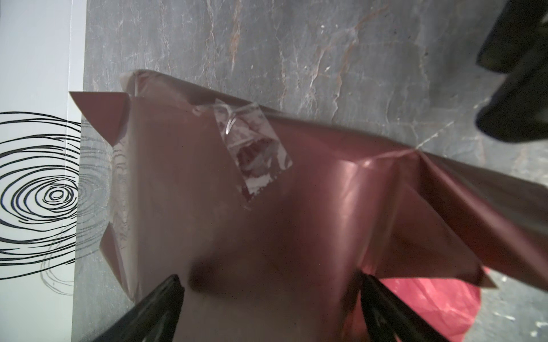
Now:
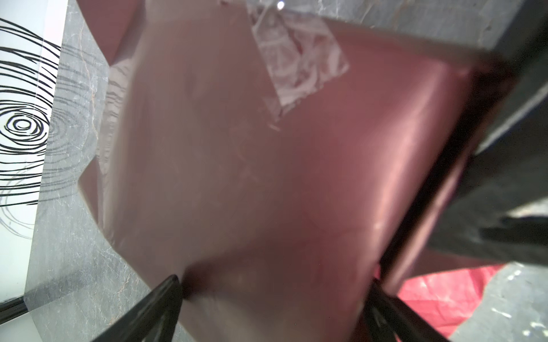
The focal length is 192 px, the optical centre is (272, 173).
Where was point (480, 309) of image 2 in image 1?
[483, 314]
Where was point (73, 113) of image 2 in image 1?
[96, 177]
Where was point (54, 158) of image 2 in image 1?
[84, 217]
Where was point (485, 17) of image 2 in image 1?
[420, 46]
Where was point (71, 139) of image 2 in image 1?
[97, 200]
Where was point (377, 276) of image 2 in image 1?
moved
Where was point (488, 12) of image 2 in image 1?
[422, 41]
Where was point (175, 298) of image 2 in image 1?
on the gripper
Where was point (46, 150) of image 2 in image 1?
[77, 212]
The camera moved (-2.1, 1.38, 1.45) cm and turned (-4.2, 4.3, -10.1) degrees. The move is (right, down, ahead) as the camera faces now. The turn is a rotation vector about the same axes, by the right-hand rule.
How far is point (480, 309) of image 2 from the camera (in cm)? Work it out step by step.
Same point in image 1: (483, 314)
Lens distortion: small, but non-square pixels can throw off triangulation
Estimated depth ≈ 10.7 cm
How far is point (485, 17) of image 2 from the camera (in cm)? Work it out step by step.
Same point in image 1: (420, 46)
Lens distortion: small, but non-square pixels can throw off triangulation
Estimated depth ≈ 10.1 cm
